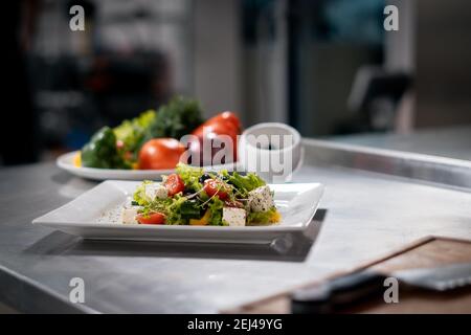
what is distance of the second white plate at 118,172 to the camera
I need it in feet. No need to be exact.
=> 5
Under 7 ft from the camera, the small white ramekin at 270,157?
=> yes
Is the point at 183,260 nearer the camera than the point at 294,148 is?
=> yes
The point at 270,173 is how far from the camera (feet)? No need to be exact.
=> 4
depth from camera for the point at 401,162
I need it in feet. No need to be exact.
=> 5
